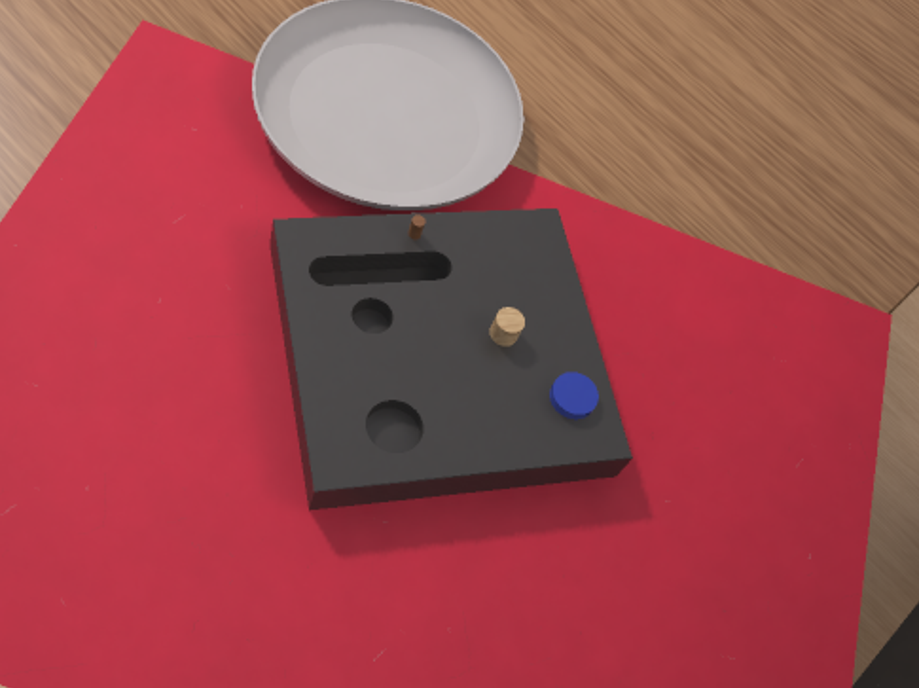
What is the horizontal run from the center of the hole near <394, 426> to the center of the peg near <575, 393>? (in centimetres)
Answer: about 11 cm
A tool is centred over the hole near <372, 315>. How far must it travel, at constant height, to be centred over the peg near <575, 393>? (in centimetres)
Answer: about 13 cm
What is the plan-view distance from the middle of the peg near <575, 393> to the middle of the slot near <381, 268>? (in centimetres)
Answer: about 14 cm
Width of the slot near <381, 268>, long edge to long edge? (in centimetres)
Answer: about 2 cm
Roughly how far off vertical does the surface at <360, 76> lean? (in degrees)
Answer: about 90 degrees
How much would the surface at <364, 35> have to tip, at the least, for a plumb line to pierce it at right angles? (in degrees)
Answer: about 20 degrees
